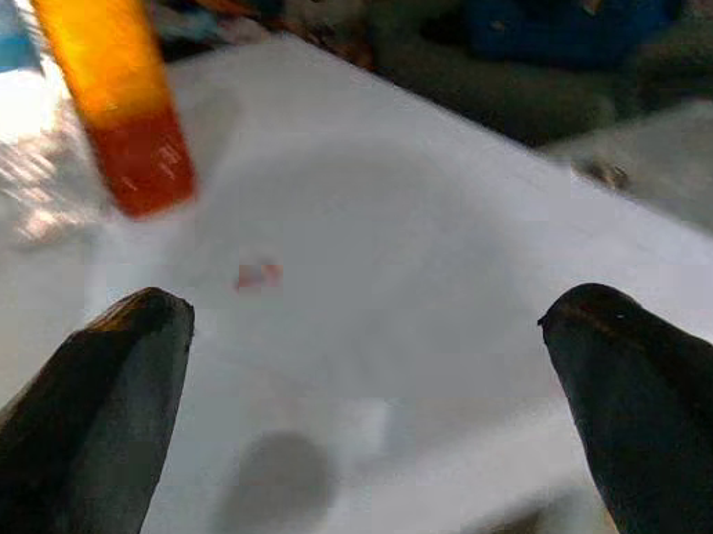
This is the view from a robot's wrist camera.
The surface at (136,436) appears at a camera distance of 73 millimeters.
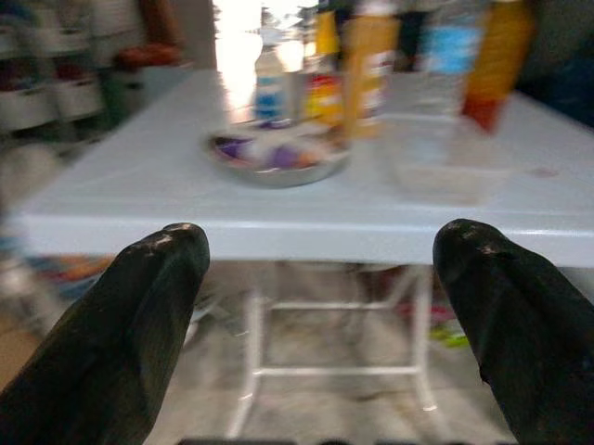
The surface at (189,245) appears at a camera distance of 89 millimeters.
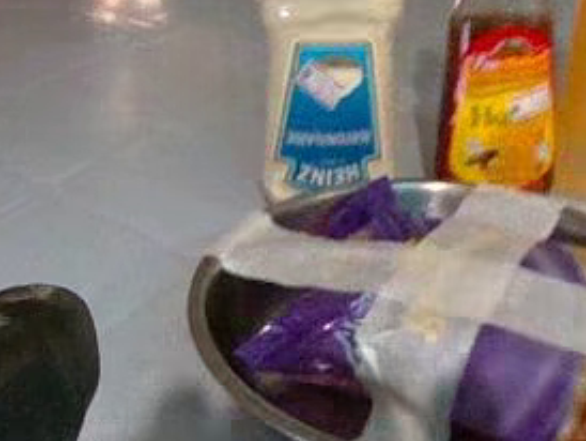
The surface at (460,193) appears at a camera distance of 345 millimeters.
